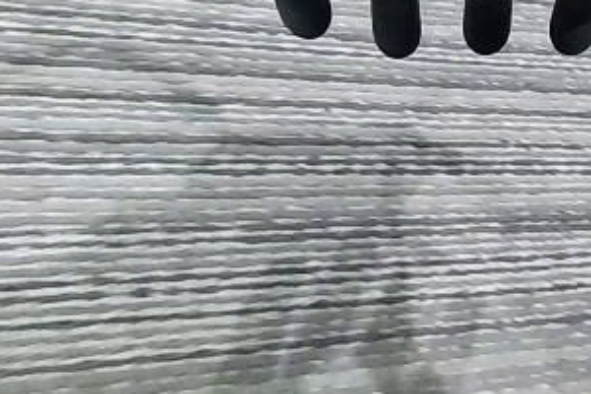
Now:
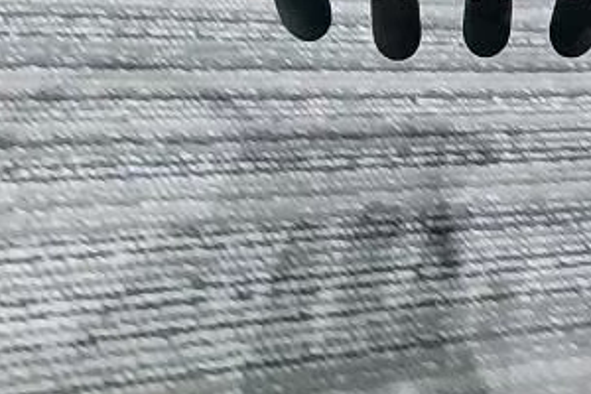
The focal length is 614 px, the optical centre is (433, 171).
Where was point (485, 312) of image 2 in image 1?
[378, 317]
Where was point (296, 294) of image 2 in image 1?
[196, 294]
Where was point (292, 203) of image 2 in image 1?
[199, 206]
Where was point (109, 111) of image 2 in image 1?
[21, 106]
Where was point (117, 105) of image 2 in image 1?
[30, 101]
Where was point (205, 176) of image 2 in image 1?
[115, 175]
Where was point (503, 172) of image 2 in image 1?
[409, 185]
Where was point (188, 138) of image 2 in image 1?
[100, 138]
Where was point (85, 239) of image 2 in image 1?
out of view
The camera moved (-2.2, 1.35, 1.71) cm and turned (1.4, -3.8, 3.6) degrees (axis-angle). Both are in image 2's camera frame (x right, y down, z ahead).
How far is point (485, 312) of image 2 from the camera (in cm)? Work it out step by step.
In image 1: (378, 317)
Lens distortion: small
With the camera's turn undone = (378, 317) rotated by (-1.4, 3.8, -3.6) degrees = (428, 334)
Shift in x = 428 − 485 = -57 px
Pixels from centre = 428 − 433 = -5 px
Depth = (focal length × move right − pixels from centre × move ahead) / shift = (614 × (-2.2) − (-5) × 1.71) / (-57) = (-1350.8 − (-8.55)) / (-57) = -1342.25 / (-57) = 23.5 cm
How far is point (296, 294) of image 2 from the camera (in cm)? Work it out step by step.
In image 1: (196, 294)
Lens distortion: small
With the camera's turn undone = (196, 294) rotated by (-1.4, 3.8, -3.6) degrees = (249, 320)
Shift in x = 249 − 296 = -47 px
Pixels from centre = 249 − 433 = -184 px
Depth = (focal length × move right − pixels from centre × move ahead) / shift = (614 × (-2.2) − (-184) × 1.71) / (-47) = (-1350.8 − (-314.64)) / (-47) = -1036.16 / (-47) = 22.0 cm
